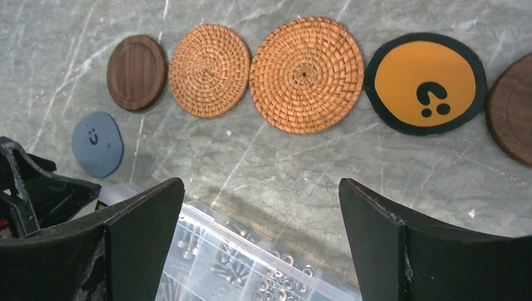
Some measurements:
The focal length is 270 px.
For the black-and-orange round coaster at (425, 84) to be kept by the crop, which half of the frame should be trimmed off, right or left?
left
Should a rope on the black-and-orange round coaster at (425, 84) be pulled rightwards to centre it in the frame?
no
If someone looks at this photo as it is, which side, right or left, should they search for the ringed dark wooden coaster at (137, 67)?
left
